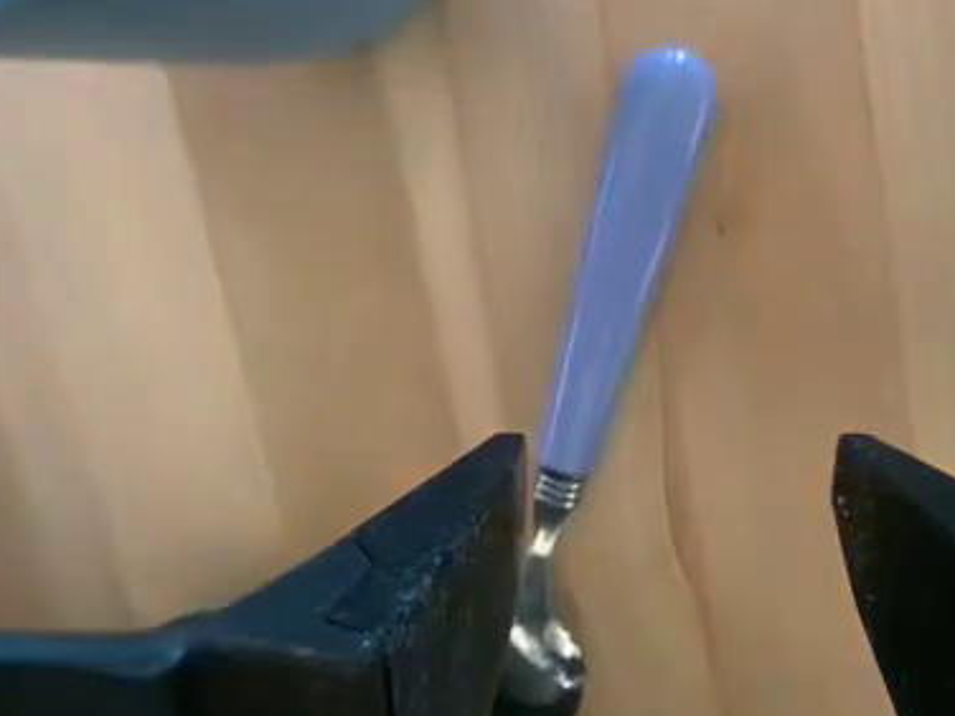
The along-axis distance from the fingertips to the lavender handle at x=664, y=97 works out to 7 cm.
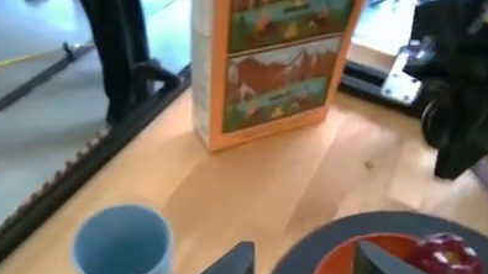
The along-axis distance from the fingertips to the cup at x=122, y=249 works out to 23 cm.
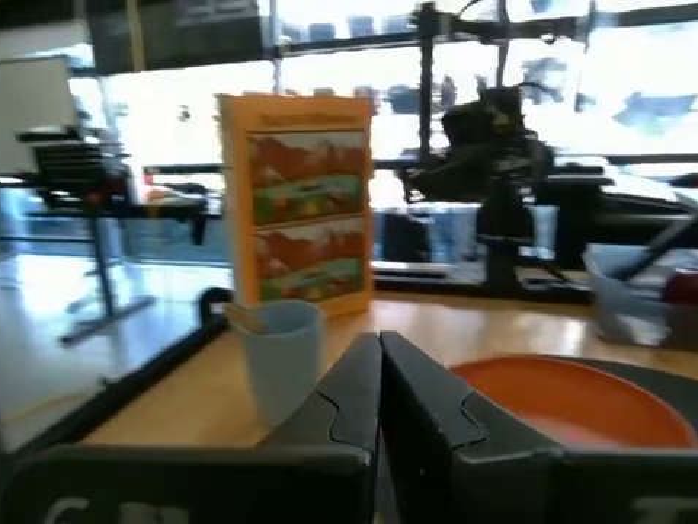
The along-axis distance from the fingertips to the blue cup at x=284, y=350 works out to 25 cm.
